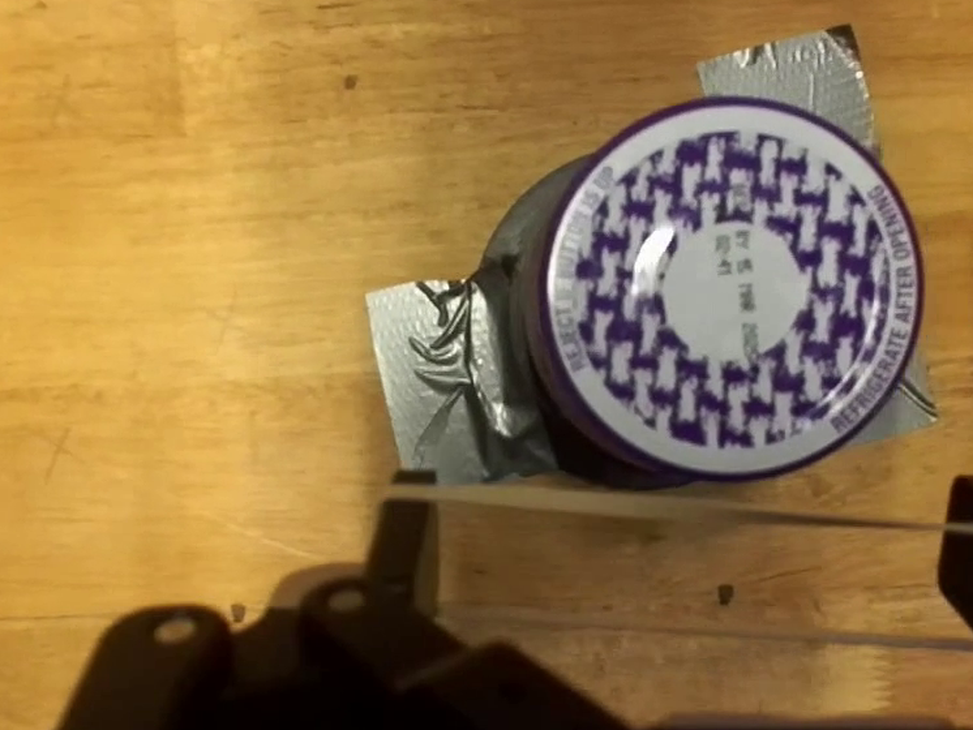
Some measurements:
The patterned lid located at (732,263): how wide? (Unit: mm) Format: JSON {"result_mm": 64}
